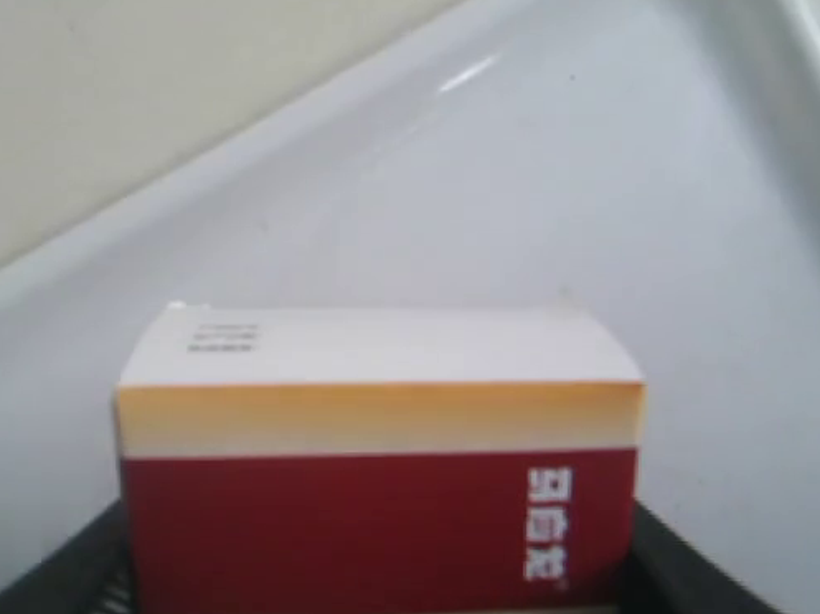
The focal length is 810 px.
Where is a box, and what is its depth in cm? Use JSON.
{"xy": [378, 500], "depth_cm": 9.0}
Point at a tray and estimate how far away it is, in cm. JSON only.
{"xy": [624, 136], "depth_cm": 18.4}
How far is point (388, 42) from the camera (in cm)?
17.8
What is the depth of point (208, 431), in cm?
8.7
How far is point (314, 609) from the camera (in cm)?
9.2
